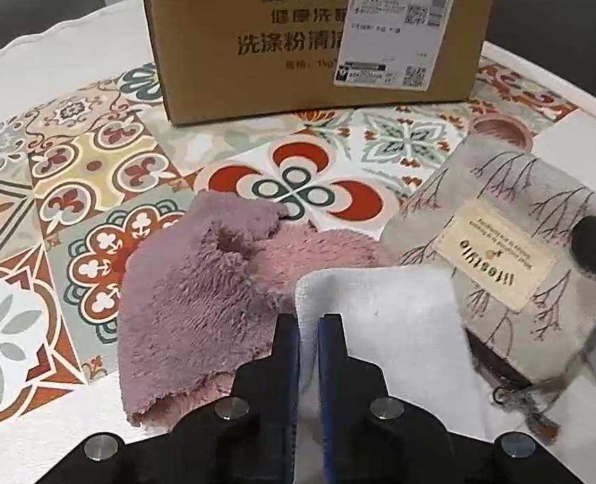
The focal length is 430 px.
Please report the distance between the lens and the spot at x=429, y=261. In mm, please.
171 mm
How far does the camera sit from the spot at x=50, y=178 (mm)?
247 mm
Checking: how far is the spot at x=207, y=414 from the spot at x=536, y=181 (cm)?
14.5 cm
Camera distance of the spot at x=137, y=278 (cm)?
14.0 cm
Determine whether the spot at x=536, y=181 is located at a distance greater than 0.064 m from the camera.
Yes
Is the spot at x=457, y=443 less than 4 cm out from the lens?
No
